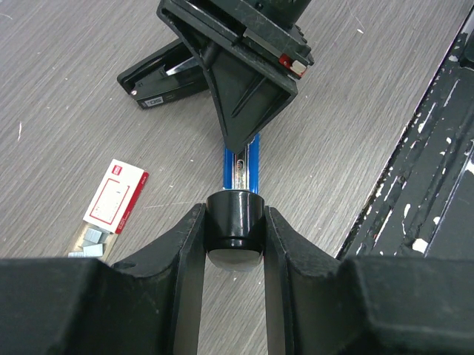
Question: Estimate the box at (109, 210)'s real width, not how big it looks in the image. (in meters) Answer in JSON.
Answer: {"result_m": 0.041}

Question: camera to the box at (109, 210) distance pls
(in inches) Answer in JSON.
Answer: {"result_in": 11.3}

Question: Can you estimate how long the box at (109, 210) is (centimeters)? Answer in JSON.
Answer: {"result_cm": 6.9}

